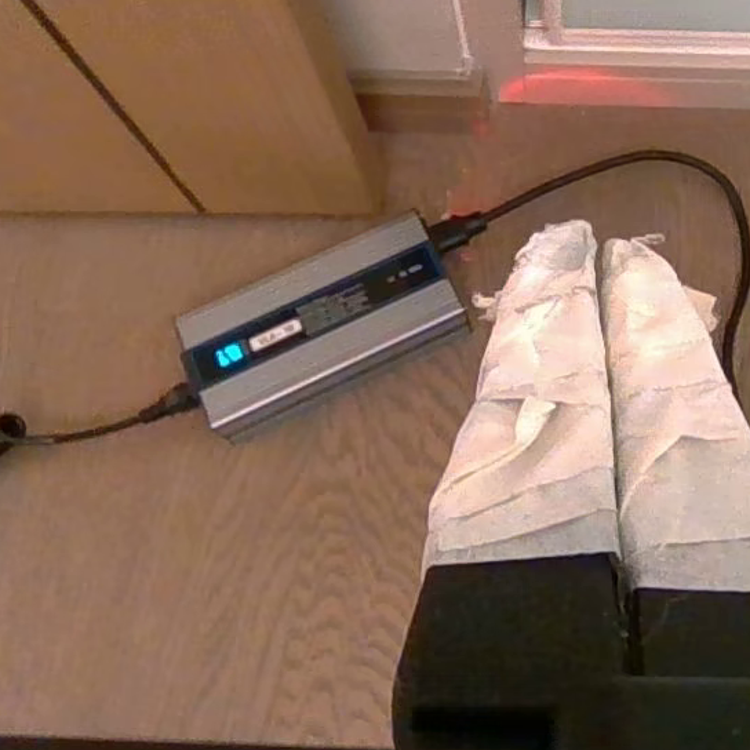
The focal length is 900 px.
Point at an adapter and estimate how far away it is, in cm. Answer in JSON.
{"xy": [363, 303], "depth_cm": 75.2}
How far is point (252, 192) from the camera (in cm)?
78.8
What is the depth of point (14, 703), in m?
0.71
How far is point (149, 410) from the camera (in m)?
0.76
